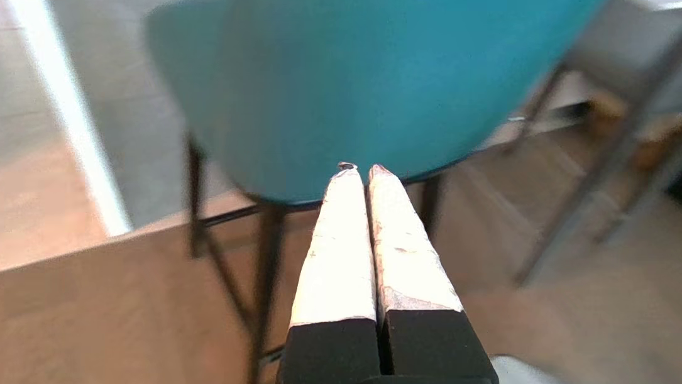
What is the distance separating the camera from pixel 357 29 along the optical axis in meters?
0.272

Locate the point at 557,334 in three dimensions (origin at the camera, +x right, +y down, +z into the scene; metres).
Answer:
(0.538, 0.354, 1.009)

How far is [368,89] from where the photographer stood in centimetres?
31.8

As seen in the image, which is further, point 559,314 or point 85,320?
point 559,314

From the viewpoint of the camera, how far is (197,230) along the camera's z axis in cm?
92.4

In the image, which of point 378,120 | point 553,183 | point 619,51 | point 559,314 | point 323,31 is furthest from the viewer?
point 553,183

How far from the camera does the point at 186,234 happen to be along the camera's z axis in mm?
1037

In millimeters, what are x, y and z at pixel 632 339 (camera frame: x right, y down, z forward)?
(736, 374, 1028)

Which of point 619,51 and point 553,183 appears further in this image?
point 553,183

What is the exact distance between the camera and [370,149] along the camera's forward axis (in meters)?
0.382

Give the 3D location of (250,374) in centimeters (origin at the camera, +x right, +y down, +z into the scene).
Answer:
(-17.2, 34.7, 75.6)

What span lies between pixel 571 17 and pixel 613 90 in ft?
1.706

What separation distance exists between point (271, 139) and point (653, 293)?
124.8 centimetres

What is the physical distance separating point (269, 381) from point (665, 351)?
38.46 inches

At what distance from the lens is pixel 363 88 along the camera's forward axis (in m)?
0.316

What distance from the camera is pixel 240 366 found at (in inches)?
33.07

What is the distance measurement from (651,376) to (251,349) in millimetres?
948

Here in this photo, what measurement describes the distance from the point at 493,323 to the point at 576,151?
34.14 inches

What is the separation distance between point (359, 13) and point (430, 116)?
140 mm

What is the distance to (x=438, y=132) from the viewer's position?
15.96 inches

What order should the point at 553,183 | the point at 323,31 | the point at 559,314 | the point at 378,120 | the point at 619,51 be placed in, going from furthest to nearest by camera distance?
the point at 553,183, the point at 559,314, the point at 619,51, the point at 378,120, the point at 323,31

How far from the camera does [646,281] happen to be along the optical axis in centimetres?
115.8

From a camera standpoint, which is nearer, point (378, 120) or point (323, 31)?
point (323, 31)
